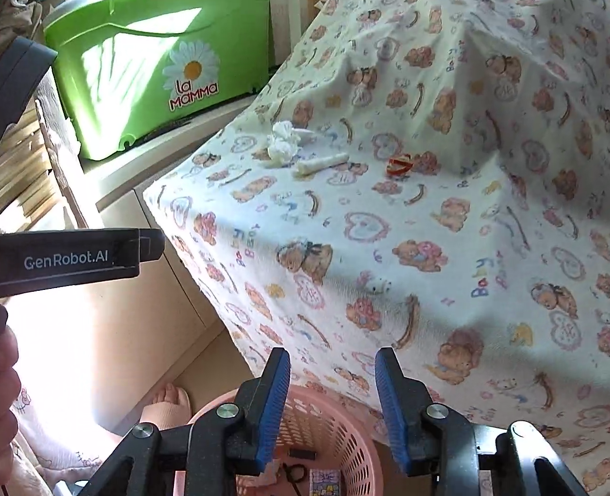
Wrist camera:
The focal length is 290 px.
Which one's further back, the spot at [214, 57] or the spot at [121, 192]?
spot at [214, 57]
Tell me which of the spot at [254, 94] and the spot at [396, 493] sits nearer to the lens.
spot at [396, 493]
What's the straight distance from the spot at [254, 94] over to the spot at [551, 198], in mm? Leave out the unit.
557
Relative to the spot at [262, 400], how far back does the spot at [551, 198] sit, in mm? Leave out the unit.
126
